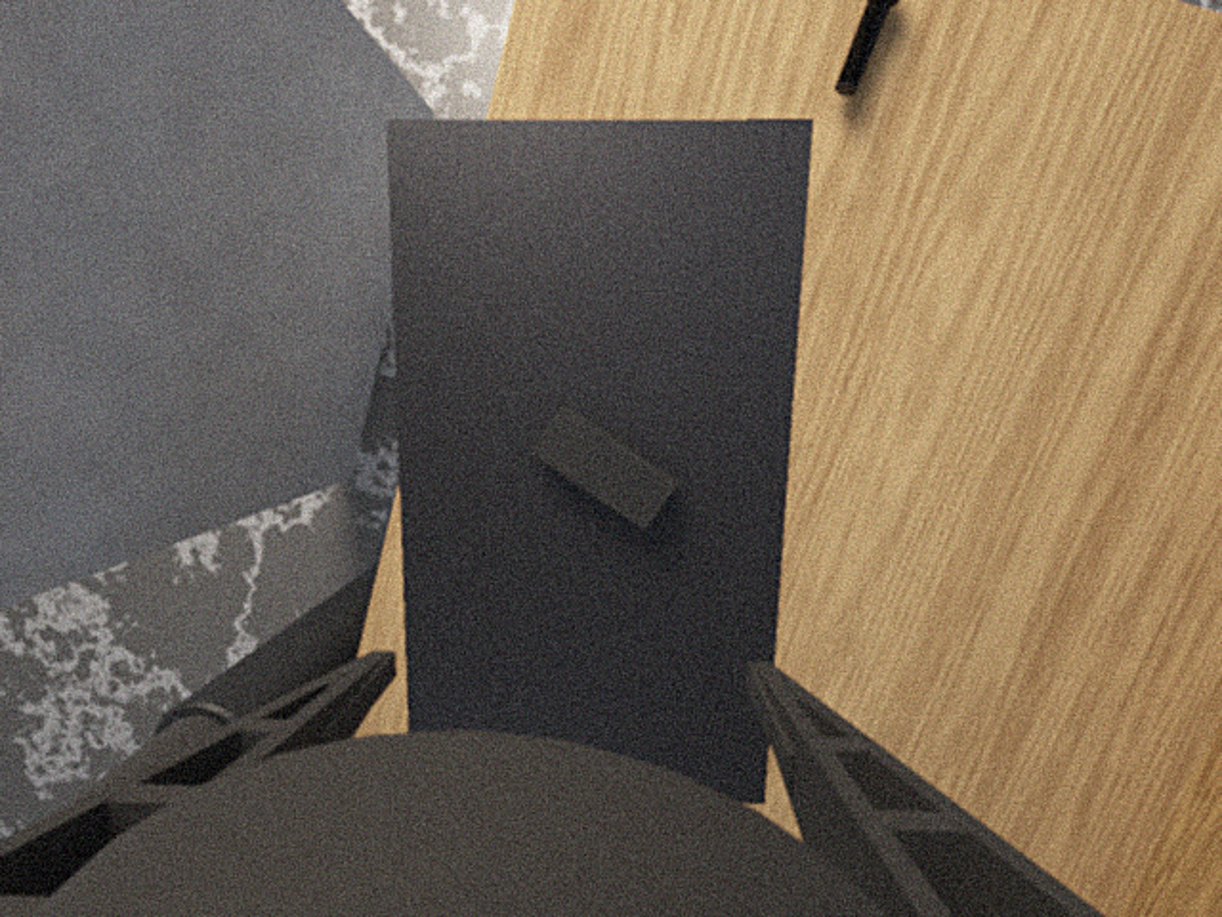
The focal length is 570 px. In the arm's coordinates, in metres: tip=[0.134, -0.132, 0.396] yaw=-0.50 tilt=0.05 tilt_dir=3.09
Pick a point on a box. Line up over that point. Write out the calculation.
Box: pixel (604, 467)
Going straight down, the gripper lands at: (623, 461)
Offset right in the image ≈ -0.014 m
Offset up in the image ≈ -0.005 m
Image right, in the arm's axes = (cos(yaw), sin(yaw)) = (cos(-0.50), sin(-0.50)) = (0.878, -0.479)
Image up, in the arm's axes = (-sin(yaw), cos(yaw)) = (0.479, 0.878)
Move = offset right · image right + offset up · image up = -0.014 · (0.878, -0.479) + (-0.005) · (0.479, 0.878) = (-0.015, 0.002) m
New position = tip + move = (0.134, -0.132) + (-0.015, 0.002) = (0.119, -0.130) m
Length of the move = √((-0.015)² + 0.002²) = 0.015 m
Lined up already (within 0.02 m)? 0.015 < 0.02, so yes
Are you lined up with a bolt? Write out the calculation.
Bolt: pixel (862, 46)
Going straight down, the gripper lands at: (623, 461)
Offset right in the image ≈ 0.149 m
Offset up in the image ≈ 0.281 m
Image right, in the arm's axes = (cos(yaw), sin(yaw)) = (cos(-0.50), sin(-0.50)) = (0.878, -0.479)
Image up, in the arm's axes = (-sin(yaw), cos(yaw)) = (0.479, 0.878)
Move = offset right · image right + offset up · image up = 0.149 · (0.878, -0.479) + 0.281 · (0.479, 0.878) = (0.265, 0.175) m
New position = tip + move = (0.134, -0.132) + (0.265, 0.175) = (0.399, 0.043) m
Length of the move = √(0.265² + 0.175²) = 0.318 m
Lined up (within 0.02 m)? 0.318 ≥ 0.02, so no
